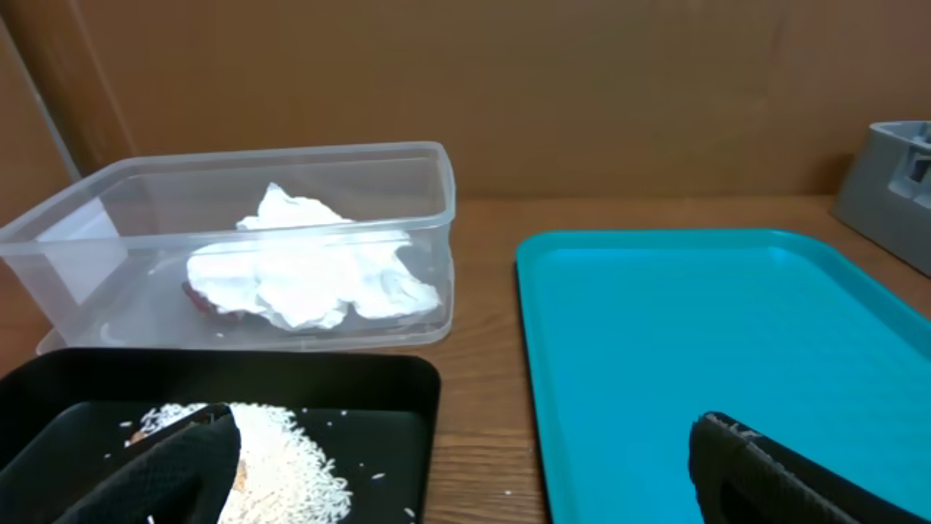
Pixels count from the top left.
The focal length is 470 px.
In this image, the depth of the teal tray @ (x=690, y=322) is roughly 38.6 cm.
To line the gripper up with the teal tray, it needs to move 18.2 cm to the right.
